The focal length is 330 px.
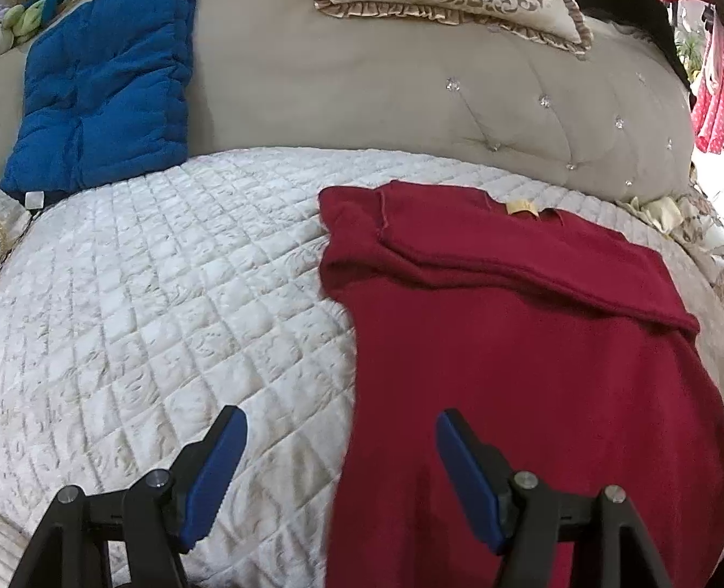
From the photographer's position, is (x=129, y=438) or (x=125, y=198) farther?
(x=125, y=198)

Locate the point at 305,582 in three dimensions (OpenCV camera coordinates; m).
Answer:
(-0.025, 0.140, 0.114)

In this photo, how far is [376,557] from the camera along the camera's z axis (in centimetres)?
10.9

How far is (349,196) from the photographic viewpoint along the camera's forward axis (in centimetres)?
29.5

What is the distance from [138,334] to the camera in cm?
20.3

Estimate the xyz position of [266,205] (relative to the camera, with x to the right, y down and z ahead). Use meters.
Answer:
(-0.103, -0.098, 0.343)

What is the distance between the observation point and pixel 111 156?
0.395 meters

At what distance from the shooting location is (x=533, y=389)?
179mm

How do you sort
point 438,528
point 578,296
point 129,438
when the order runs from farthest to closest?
point 578,296 → point 129,438 → point 438,528

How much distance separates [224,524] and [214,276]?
0.629 feet

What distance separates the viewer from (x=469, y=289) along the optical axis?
0.235 meters

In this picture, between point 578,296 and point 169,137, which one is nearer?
point 578,296

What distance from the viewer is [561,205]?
414mm

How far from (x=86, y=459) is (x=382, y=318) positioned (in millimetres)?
214

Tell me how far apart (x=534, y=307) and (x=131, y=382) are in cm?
29.6

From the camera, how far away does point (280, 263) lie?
0.272 m

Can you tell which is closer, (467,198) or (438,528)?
(438,528)

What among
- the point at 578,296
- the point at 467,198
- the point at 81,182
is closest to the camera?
the point at 578,296

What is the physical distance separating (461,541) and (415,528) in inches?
0.95

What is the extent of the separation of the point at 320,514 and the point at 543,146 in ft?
1.939

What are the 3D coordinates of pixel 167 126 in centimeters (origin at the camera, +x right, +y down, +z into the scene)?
(-30.0, -27.6, 41.2)

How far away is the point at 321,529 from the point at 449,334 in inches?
5.39

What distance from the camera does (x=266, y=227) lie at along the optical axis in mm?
314
